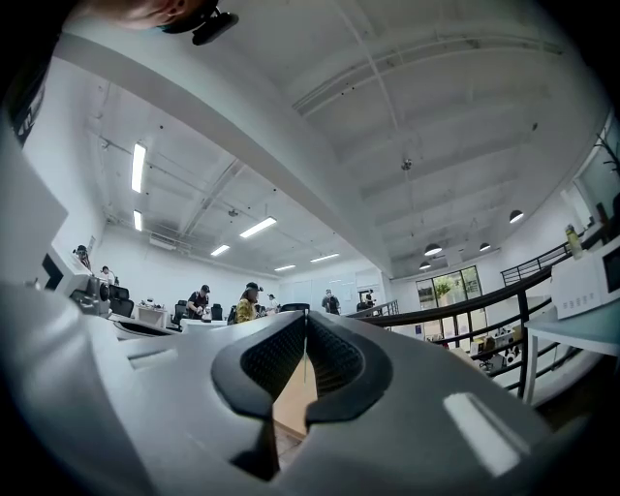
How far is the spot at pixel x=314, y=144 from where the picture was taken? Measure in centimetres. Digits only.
189.9
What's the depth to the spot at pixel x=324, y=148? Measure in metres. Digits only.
2.215
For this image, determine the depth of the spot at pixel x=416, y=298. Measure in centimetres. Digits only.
550.0
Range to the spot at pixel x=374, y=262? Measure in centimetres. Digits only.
391.6
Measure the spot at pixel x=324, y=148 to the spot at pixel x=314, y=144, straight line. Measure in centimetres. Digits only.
39.5
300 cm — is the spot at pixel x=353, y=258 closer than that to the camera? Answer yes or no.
No.
